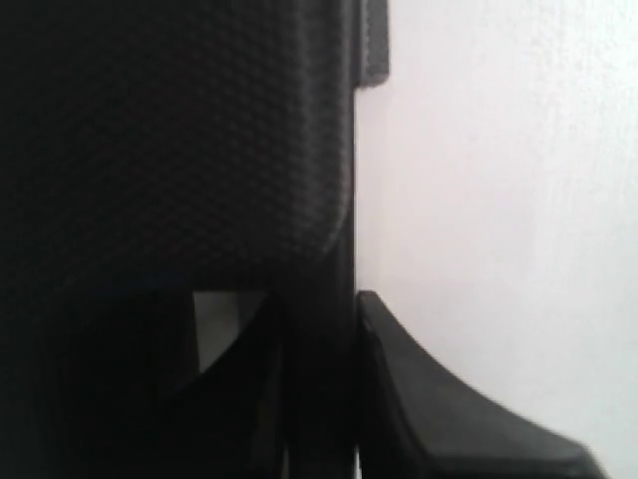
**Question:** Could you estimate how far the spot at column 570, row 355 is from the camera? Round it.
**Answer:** 13 cm

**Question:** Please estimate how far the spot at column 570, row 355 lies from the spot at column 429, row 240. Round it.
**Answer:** 5 cm

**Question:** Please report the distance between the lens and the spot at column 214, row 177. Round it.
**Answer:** 6 cm

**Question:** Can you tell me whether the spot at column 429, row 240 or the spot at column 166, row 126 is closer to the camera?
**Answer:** The spot at column 166, row 126

